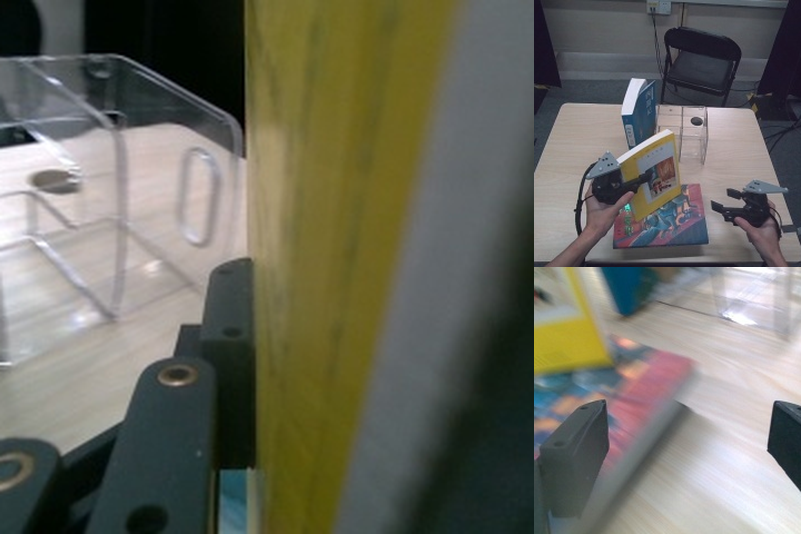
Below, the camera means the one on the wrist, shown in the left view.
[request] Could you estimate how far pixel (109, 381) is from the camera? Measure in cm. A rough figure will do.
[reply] 30 cm.
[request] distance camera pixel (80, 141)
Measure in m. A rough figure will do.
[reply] 0.30 m.
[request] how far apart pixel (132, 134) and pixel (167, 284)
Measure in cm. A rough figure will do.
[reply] 13 cm.
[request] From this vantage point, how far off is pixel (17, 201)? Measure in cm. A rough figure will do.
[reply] 43 cm.
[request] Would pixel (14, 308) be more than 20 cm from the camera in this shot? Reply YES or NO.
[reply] YES.
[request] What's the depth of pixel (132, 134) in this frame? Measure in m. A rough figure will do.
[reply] 0.39 m.
